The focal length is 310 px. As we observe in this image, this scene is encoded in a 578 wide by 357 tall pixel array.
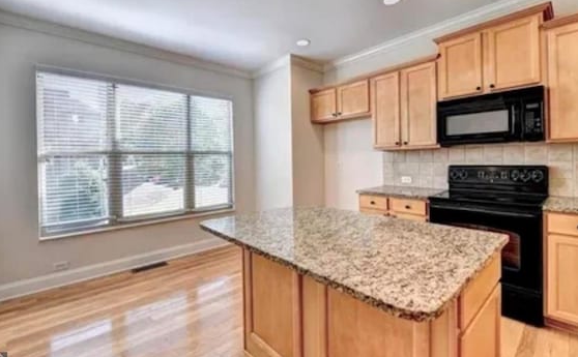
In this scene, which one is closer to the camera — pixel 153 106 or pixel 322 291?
pixel 322 291

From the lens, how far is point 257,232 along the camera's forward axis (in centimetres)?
175

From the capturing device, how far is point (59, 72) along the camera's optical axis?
3.16 metres

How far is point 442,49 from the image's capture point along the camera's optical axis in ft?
10.0

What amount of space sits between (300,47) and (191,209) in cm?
265

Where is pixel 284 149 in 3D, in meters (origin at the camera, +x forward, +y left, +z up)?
(4.46, 0.07, 0.42)

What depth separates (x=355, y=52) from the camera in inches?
163

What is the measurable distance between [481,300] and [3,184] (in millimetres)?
3874

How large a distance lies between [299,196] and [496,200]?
240 cm

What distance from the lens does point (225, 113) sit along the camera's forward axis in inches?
186

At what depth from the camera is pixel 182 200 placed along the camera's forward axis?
4273 mm

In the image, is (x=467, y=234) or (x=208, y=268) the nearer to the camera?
(x=467, y=234)

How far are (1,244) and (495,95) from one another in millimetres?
4769

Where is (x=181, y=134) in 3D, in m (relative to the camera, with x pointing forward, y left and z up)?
(4.23, 1.49, 0.62)

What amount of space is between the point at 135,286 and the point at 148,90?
7.71 ft

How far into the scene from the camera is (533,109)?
2.56m

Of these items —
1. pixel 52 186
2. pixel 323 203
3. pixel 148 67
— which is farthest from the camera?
pixel 323 203

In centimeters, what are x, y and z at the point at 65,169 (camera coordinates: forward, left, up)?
(327, 242, 10)

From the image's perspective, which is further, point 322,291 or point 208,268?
point 208,268

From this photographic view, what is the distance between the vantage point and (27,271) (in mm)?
3057

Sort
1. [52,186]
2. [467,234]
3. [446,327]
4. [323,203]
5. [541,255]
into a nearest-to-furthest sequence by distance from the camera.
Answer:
[446,327]
[467,234]
[541,255]
[52,186]
[323,203]

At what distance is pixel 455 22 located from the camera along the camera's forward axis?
3.25 metres

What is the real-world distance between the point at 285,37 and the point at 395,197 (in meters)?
2.21
